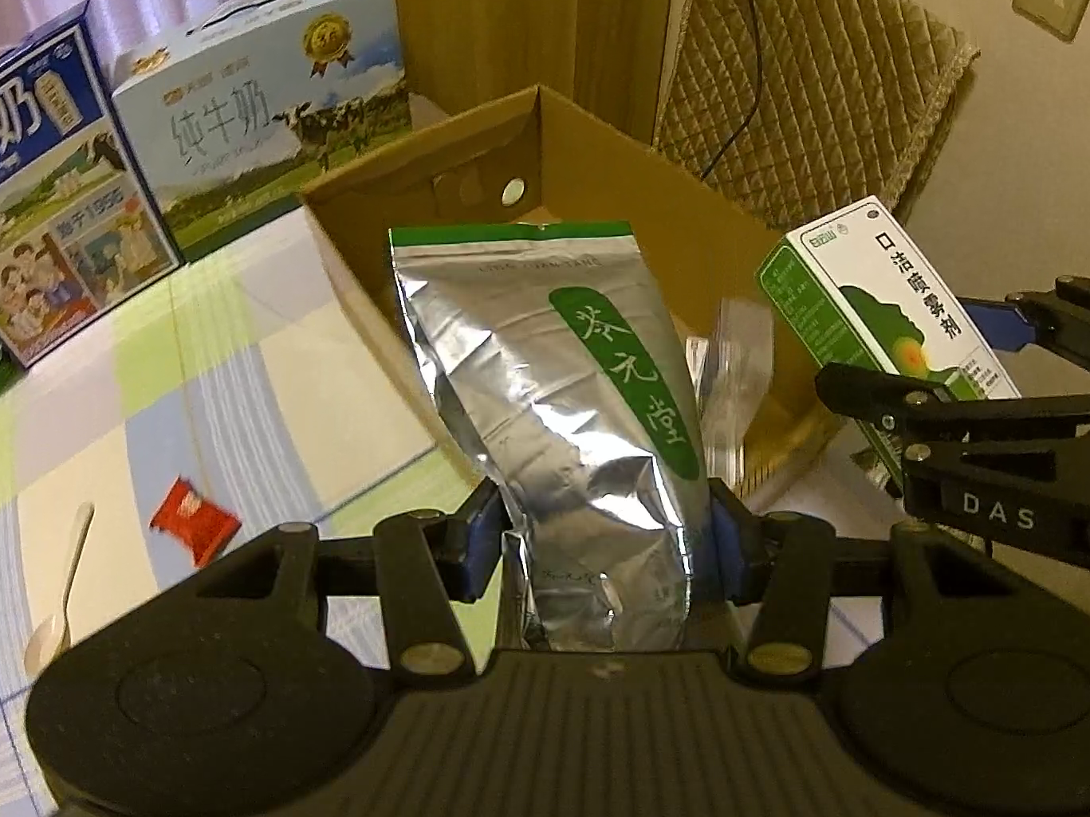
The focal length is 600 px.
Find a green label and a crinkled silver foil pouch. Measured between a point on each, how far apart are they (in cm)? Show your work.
Green label: pixel (587, 312), depth ~ 15.0 cm
Crinkled silver foil pouch: pixel (542, 336), depth ~ 14.0 cm
Difference across the image ~ 1.2 cm
Depth difference = 15.0 - 14.0 = 1.0 cm
Total distance = sqrt(difference across the image**2 + depth difference**2) = sqrt(1.2**2 + 1.0**2) = 1.6 cm
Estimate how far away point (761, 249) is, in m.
0.361
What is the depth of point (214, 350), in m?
0.427
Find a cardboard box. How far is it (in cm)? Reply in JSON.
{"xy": [237, 106], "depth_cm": 42.1}
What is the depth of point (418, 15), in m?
0.614
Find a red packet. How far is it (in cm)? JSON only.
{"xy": [183, 516], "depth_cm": 32.0}
